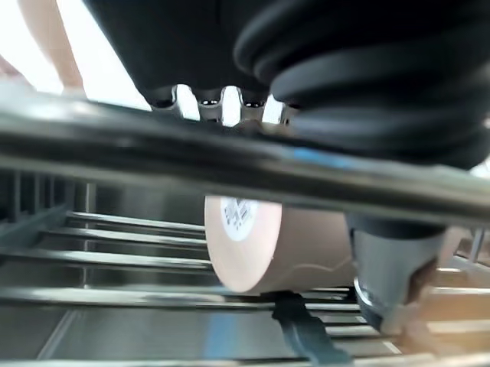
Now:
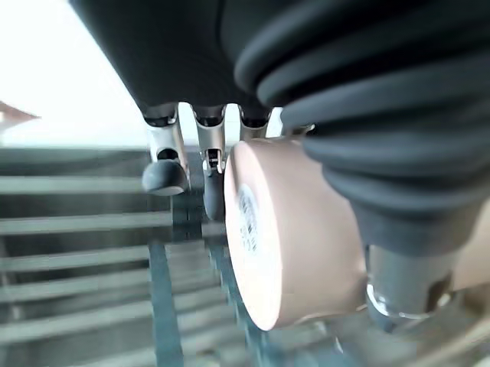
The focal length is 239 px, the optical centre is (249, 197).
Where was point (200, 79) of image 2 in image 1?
on the gripper
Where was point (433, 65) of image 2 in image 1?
on the gripper
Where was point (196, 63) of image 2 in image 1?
on the gripper
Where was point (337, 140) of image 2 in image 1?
on the gripper
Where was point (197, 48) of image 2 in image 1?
on the gripper
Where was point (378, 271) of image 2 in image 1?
on the gripper
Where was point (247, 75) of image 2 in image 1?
on the gripper
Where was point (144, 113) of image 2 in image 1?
on the gripper
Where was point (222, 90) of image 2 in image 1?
on the gripper
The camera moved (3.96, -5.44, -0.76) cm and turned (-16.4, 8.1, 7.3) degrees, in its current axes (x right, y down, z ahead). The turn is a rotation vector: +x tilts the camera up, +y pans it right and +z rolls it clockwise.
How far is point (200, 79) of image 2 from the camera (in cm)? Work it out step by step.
Match in image 1: it moves with the camera, so can't triangulate
Depth ≈ 7.5 cm
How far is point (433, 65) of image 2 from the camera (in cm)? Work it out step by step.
Match in image 1: it moves with the camera, so can't triangulate
Depth ≈ 4.5 cm
